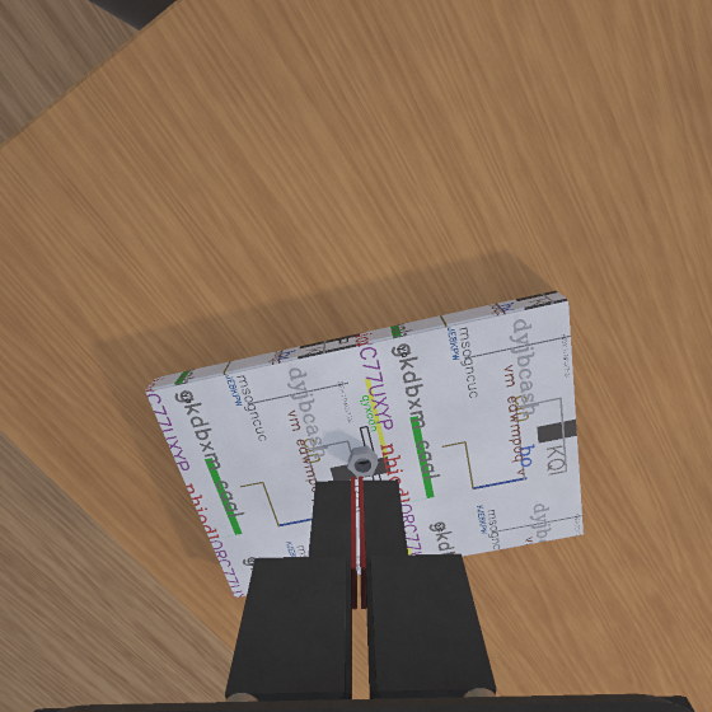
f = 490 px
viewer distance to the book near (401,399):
230 mm
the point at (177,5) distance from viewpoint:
183 mm
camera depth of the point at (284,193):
208 mm
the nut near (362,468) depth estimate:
241 mm
